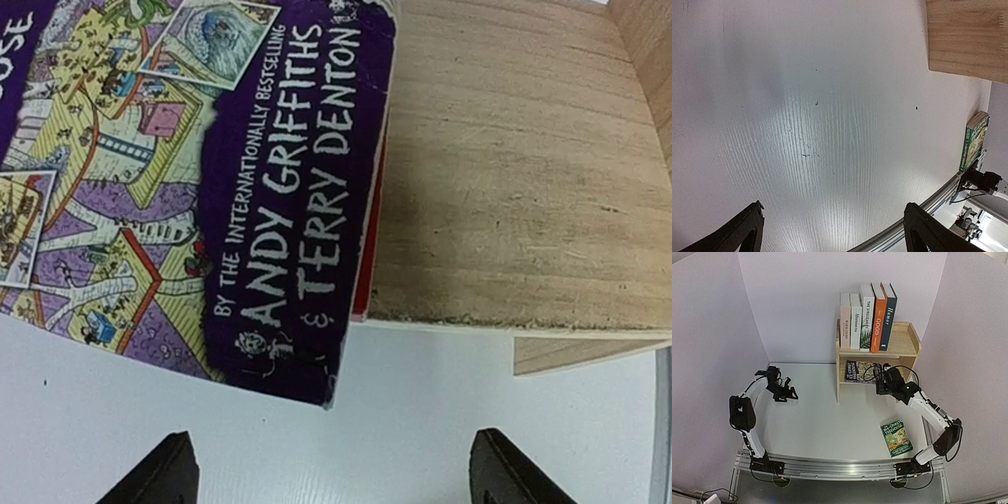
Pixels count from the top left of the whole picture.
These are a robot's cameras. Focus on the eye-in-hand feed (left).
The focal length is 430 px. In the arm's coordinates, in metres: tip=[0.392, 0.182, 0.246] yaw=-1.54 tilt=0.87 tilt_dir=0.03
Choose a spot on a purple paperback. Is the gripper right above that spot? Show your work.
Purple paperback: at (169, 162)
Where the gripper would land: (338, 428)
Gap right in the image ≈ -0.047 m
Gap up in the image ≈ 0.078 m
Image right, in the arm's axes = (cos(yaw), sin(yaw)) = (cos(-1.54), sin(-1.54)) = (0.031, -1.000)
Image up, in the arm's axes = (-sin(yaw), cos(yaw)) = (1.000, 0.031)
Move = gap right × image right + gap up × image up = -0.047 × (0.031, -1.000) + 0.078 × (1.000, 0.031) = (0.077, 0.049) m
Target = tip + move = (0.392, 0.182) + (0.077, 0.049) = (0.469, 0.231) m
Distance to move = √(0.077² + 0.049²) = 0.091 m
Lined up (within 0.02 m)? 0.091 ≥ 0.02, so no
